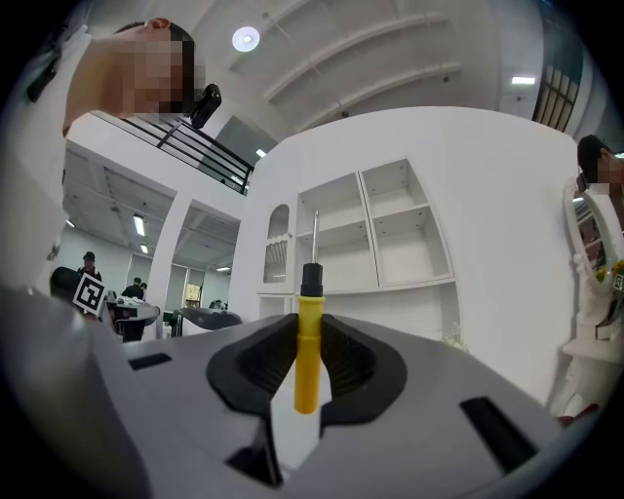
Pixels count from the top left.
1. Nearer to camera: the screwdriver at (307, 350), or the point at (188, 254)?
The screwdriver at (307, 350).
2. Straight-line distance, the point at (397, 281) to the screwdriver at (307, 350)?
76.3 centimeters.
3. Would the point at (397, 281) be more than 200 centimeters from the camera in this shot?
No.
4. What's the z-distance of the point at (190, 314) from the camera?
91.4 centimeters.
